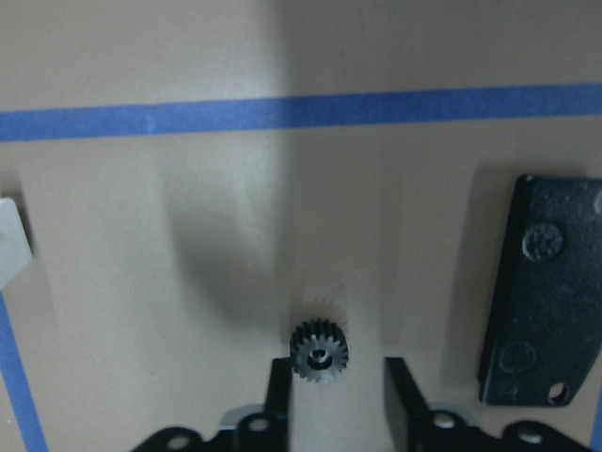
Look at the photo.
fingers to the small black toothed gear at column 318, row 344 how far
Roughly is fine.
Approx. 0.02 m
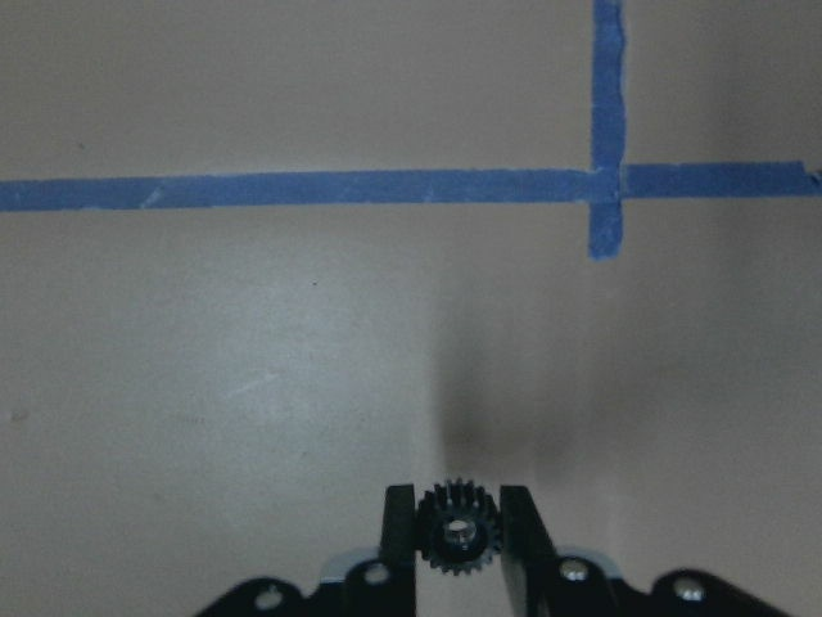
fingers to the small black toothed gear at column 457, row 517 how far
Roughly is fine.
Approx. 0.01 m
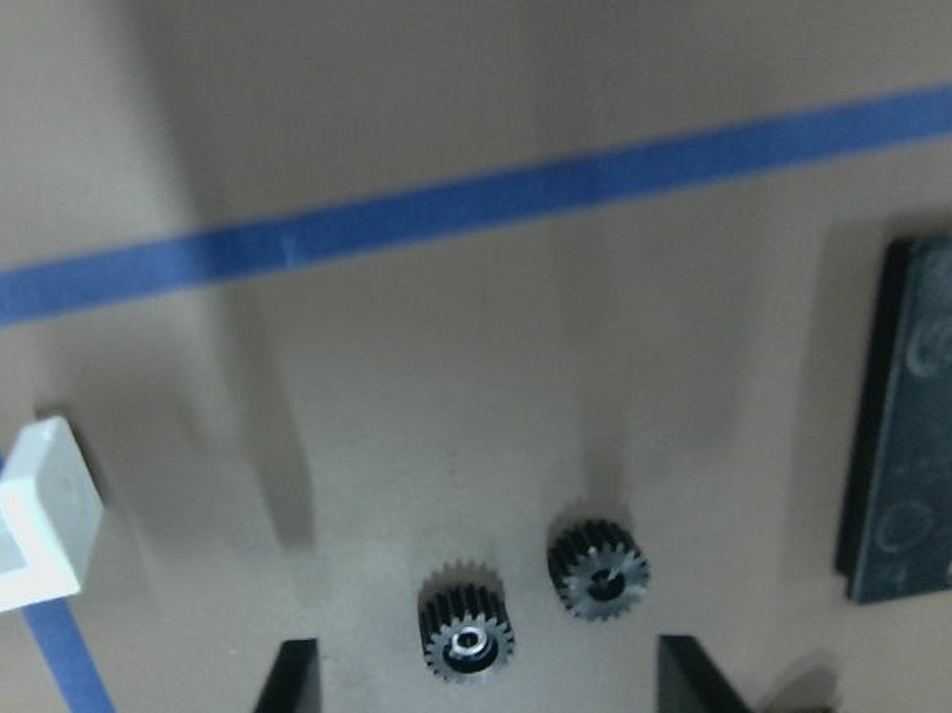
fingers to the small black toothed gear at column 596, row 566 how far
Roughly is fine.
Approx. 0.03 m
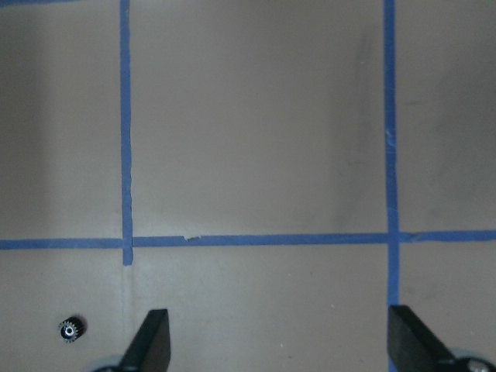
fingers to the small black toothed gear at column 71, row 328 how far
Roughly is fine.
Approx. 0.27 m
